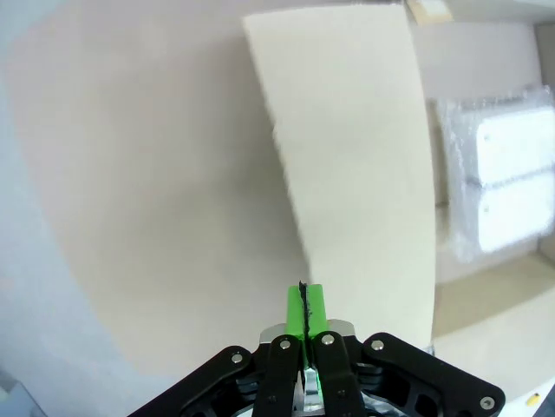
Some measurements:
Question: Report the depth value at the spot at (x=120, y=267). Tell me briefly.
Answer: Close to 40.1 cm.

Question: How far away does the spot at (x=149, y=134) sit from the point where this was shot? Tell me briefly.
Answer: Around 33.0 cm.

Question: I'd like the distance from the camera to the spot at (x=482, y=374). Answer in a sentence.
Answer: I'd say 28.9 cm.

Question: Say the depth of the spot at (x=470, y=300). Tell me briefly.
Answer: Depth: 35.0 cm.

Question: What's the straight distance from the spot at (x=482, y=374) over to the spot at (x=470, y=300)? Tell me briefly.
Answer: Around 10.3 cm.

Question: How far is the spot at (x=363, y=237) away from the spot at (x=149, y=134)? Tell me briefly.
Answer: About 25.4 cm, straight-line.

